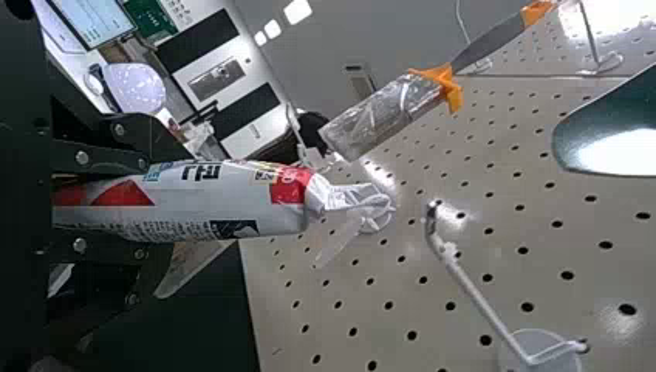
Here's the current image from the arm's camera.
1. What's the depth of the spot at pixel (420,267) in this frame, in mm?
236
2. Okay, how far behind the spot at pixel (167,148) does the spot at pixel (195,51) sit, in mm?
5130
3. Checking: how far is the spot at pixel (512,272) from my camera right now, in mm?
199
4. Find the depth of the spot at pixel (208,349). Use mm.
350
5. If I drew a straight line from the spot at pixel (208,349) to the spot at pixel (420,267), how long would it be, in mm?
251
6. When you look at this picture and think about how far things are from the camera, which would you say is nearer, the spot at pixel (418,44) or the spot at pixel (381,262)?
spot at pixel (381,262)
7. Determine the distance from the spot at pixel (418,44) to the spot at pixel (195,51). Use mm.
3873
8. So how far is the spot at pixel (381,262) from the spot at pixel (512,272), in mm?
92
